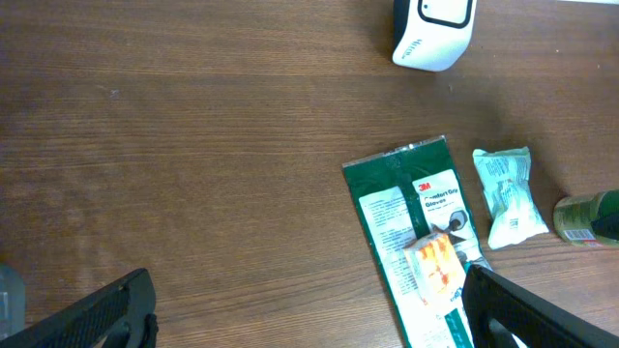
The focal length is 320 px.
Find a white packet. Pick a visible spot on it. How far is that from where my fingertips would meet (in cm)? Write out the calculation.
Where the fingertips would meet: pixel (307, 285), depth ≈ 9.5 cm
White packet: pixel (504, 165), depth ≈ 38.3 cm
Forward = object depth - fingertip depth = 38.3 - 9.5 = 28.8 cm
Right of the fingertips ≈ 23.9 cm
Down from the fingertips ≈ -4.5 cm
Distance = √(forward² + right² + down²) = √(28.8² + 23.9² + (-4.5)²) = 37.7 cm
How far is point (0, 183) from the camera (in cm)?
30.0
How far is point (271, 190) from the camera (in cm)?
35.6
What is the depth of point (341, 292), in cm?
34.5
